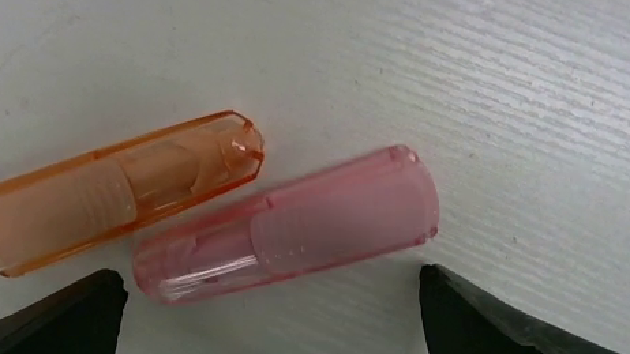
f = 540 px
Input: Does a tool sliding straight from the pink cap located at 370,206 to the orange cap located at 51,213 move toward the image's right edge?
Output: no
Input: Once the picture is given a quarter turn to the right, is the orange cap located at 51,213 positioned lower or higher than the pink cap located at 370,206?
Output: higher
